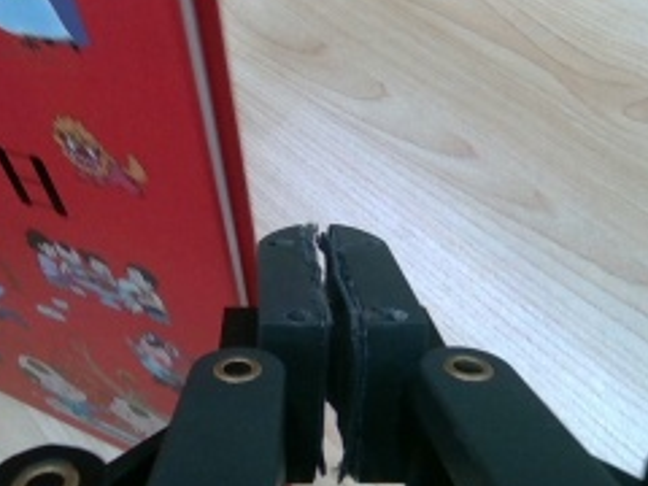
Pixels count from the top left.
the surface at [168, 311] distance from lens = 12.1 centimetres.
lens-to-surface at [457, 384] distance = 7.0 centimetres.
larger camera distance the surface at [425, 187] or the surface at [260, 373] = The surface at [425, 187].
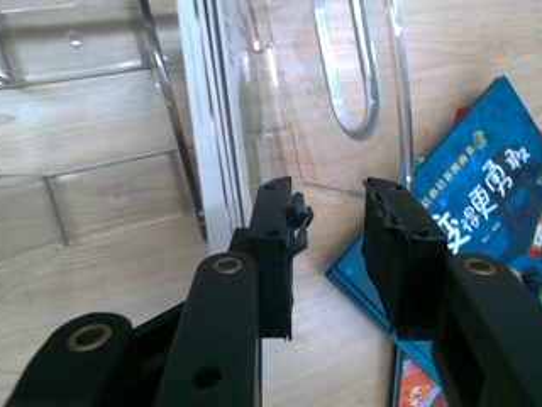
the surface at [168, 83] distance from lens = 25.0 centimetres.
lens-to-surface at [354, 239] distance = 27.2 centimetres.
larger camera distance the surface at [534, 124] or the surface at [114, 107] = The surface at [534, 124].
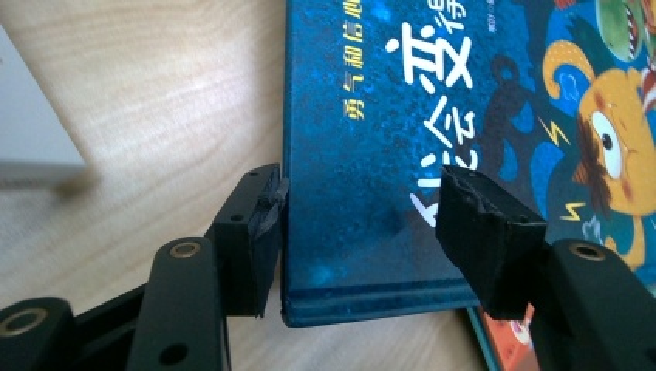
the surface at [441, 351] distance from lens = 14.9 centimetres.
lens-to-surface at [446, 330] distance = 15.1 centimetres.
larger camera distance the surface at [409, 51] or the surface at [254, 229] = The surface at [409, 51].
